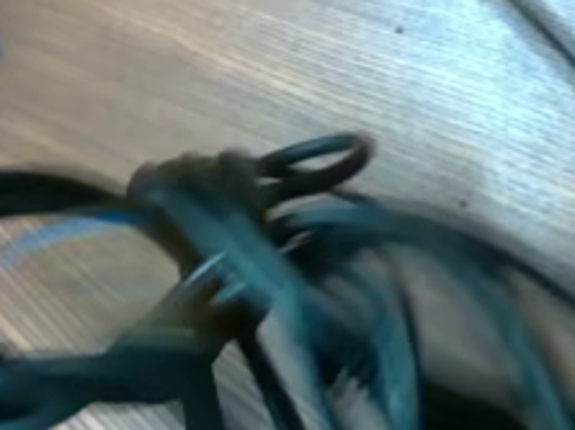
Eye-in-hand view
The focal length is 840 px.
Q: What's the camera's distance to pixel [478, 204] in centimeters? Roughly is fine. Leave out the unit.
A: 33
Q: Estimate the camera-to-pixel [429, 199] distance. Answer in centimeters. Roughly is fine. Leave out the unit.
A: 35
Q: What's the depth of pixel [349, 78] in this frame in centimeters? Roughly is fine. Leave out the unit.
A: 38
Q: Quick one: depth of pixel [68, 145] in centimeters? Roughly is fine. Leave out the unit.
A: 52
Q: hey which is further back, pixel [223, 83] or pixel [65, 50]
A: pixel [65, 50]
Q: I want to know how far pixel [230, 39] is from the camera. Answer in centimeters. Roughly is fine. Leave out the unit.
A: 44
